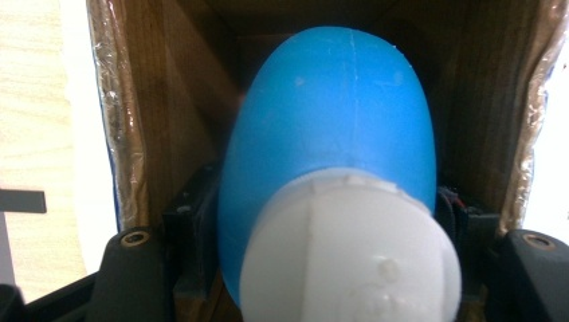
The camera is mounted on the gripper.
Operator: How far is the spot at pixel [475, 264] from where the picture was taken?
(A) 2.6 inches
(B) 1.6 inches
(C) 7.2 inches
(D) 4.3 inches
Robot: (A)
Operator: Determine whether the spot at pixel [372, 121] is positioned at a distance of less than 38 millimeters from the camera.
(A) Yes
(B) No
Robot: (B)
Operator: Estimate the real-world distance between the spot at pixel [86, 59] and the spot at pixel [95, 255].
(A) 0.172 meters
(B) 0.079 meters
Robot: (A)
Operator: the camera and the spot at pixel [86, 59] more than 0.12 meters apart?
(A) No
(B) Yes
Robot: (B)
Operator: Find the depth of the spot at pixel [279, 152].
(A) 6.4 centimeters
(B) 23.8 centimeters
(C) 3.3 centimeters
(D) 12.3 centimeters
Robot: (A)
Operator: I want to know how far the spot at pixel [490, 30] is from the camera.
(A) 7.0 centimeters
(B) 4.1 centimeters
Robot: (A)
